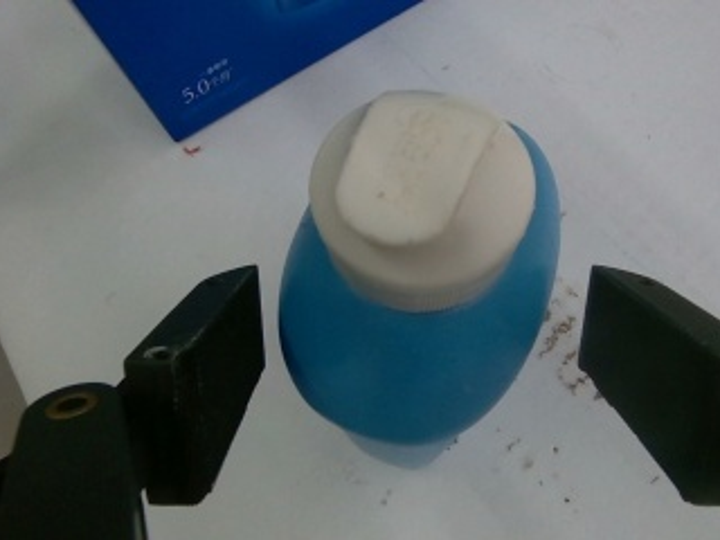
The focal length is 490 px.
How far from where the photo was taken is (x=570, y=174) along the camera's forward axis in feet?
0.917

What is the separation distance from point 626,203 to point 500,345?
0.789 ft

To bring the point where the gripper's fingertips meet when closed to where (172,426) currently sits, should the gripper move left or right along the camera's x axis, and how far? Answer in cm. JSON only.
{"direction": "left", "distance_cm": 3.9}

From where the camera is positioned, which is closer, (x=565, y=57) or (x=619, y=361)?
(x=619, y=361)

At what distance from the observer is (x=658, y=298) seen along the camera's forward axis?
8.4 cm

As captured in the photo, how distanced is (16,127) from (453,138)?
1.219 feet

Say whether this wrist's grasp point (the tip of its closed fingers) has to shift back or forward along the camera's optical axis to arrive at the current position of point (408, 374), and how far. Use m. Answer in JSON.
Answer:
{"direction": "back", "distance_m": 0.043}

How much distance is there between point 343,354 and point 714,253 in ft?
0.873

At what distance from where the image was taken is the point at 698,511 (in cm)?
21.0

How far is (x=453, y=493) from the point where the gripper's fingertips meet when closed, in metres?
0.150

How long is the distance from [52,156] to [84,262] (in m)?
0.085

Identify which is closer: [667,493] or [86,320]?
[667,493]

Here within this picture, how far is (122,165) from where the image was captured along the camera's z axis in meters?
0.313

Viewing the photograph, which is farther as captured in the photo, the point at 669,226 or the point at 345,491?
the point at 669,226

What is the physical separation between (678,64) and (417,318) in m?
0.337

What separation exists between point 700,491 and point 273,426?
200 millimetres

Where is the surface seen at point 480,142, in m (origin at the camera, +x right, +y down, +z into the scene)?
(0.016, -0.016, 0.063)

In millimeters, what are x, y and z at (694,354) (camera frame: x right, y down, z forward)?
(50, 13, 71)

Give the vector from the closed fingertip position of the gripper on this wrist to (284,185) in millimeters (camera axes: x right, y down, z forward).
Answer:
(-58, -57, 183)

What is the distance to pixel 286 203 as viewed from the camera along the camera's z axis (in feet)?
0.952

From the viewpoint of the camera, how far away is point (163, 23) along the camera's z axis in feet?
0.816

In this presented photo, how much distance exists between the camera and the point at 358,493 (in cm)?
22.7

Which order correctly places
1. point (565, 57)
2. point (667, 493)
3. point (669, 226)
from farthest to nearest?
point (565, 57) → point (669, 226) → point (667, 493)

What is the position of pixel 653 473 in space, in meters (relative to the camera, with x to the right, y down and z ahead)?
(0.134, 0.093, 0.217)

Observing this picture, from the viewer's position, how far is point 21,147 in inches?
12.85

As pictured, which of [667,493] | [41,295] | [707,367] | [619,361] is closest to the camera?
[707,367]

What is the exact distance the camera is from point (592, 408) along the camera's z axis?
230mm
